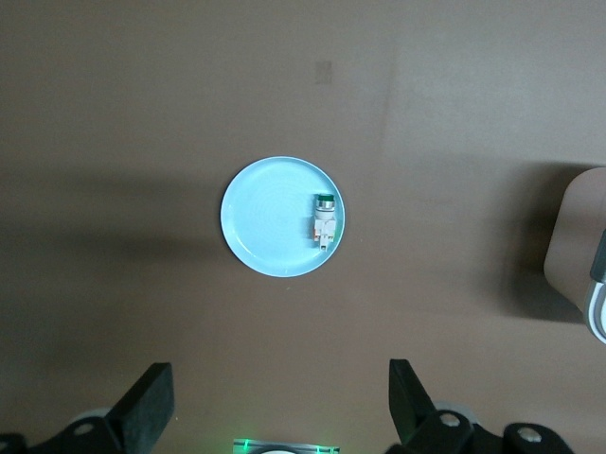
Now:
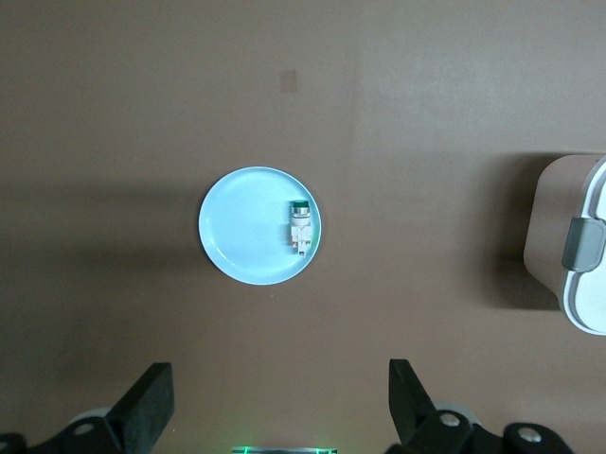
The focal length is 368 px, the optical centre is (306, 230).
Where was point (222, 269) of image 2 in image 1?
[241, 258]
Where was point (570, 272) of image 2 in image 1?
[598, 284]
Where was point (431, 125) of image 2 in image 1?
[463, 127]
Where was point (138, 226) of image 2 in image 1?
[158, 209]
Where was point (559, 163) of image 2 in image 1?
[589, 174]
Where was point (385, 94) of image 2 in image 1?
[420, 92]
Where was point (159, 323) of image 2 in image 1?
[171, 309]
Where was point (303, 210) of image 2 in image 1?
[328, 204]
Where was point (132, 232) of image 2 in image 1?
[151, 214]
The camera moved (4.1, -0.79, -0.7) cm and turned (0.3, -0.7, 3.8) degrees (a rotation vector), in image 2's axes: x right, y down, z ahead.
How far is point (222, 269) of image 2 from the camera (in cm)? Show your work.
Same point in image 1: (241, 258)
Lens distortion: small
With the camera's turn undone = (241, 258) rotated by (-0.3, 0.7, -3.8) degrees = (248, 264)
Parallax in x = 248 - 222 = 26 px
Pixels from centre = 248 - 306 = -58 px
Depth = (focal length · move right - pixels from centre · move ahead) / parallax = (368 · 4.1 - (-58) · (-0.7)) / 26 = (1508.8 - 40.6) / 26 = 1468.2 / 26 = 56.5 cm
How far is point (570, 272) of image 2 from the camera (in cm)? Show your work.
Same point in image 1: (598, 284)
Lens distortion: small
With the camera's turn undone = (598, 284) rotated by (-0.3, 0.7, -3.8) degrees = (609, 267)
Parallax in x = 609 - 570 = 39 px
Pixels from centre = 609 - 306 = 303 px
Depth = (focal length · move right - pixels from centre · move ahead) / parallax = (368 · 4.1 - 303 · (-0.7)) / 39 = (1508.8 - (-212.1)) / 39 = 1720.9 / 39 = 44.1 cm
